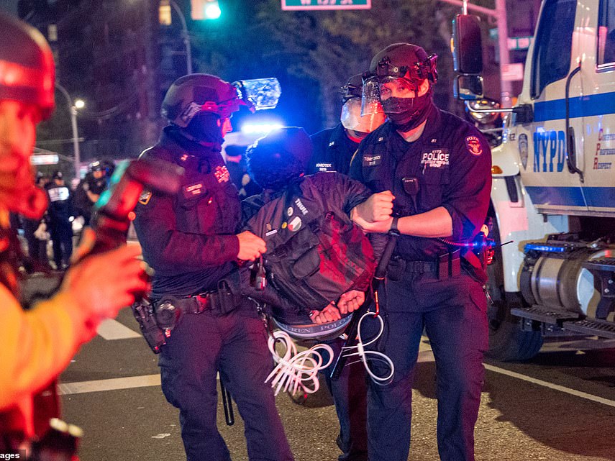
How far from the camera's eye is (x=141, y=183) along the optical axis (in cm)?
189

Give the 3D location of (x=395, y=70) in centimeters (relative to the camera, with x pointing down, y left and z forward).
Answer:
(-77, -43, 407)

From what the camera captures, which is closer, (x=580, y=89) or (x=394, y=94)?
(x=394, y=94)

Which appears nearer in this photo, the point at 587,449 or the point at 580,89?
the point at 587,449

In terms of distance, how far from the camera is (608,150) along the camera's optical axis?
5602 millimetres

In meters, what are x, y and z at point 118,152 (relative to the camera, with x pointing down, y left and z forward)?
(-5.99, 14.59, 65.11)

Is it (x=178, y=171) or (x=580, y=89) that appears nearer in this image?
(x=178, y=171)

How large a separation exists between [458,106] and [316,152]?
820 inches

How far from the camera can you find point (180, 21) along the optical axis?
5539 cm

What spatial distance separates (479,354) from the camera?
391 cm

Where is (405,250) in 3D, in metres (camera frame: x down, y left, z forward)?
(0.10, -0.47, 4.03)

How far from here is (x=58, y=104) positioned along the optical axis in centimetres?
7435

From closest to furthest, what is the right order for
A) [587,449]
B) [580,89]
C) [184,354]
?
1. [184,354]
2. [587,449]
3. [580,89]

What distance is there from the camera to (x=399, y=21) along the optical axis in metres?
24.9

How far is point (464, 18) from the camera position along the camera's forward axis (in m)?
5.79

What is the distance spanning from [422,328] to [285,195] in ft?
3.08

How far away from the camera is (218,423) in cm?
565

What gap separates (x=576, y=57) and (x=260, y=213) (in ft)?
10.7

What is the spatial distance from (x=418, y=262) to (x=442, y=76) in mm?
25524

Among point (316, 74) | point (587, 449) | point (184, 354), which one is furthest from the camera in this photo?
point (316, 74)

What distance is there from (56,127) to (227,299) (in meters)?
72.0

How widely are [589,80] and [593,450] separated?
8.27 ft

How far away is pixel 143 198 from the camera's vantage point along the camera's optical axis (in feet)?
11.5
